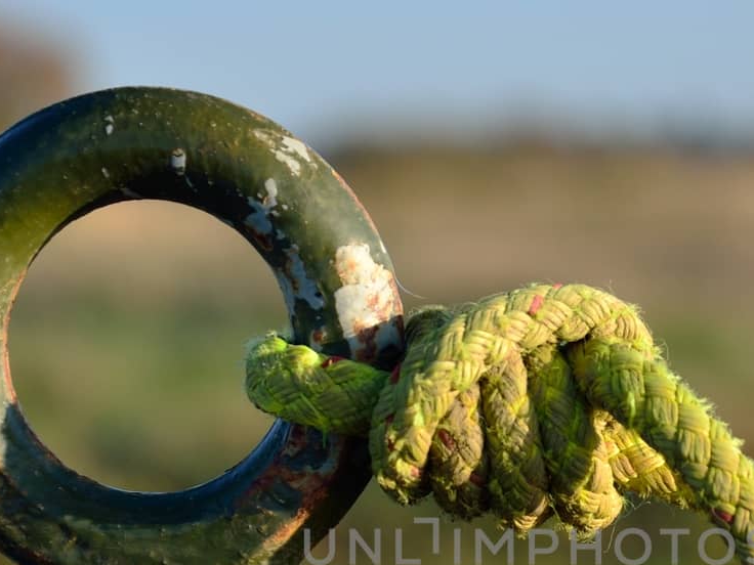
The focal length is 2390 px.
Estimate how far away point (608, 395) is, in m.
0.370
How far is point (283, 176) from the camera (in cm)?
37.4
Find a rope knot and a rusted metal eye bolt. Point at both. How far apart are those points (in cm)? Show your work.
Rope knot: pixel (489, 408), depth ≈ 37.5 cm
Rusted metal eye bolt: pixel (125, 546), depth ≈ 38.1 cm
Gap in the image plane ≈ 6.2 cm
Depth gap = 38.1 - 37.5 = 0.6 cm
Distance = √(gap in the image plane² + depth gap²) = √(6.2² + 0.6²) = 6.2 cm
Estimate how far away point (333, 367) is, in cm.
37.5
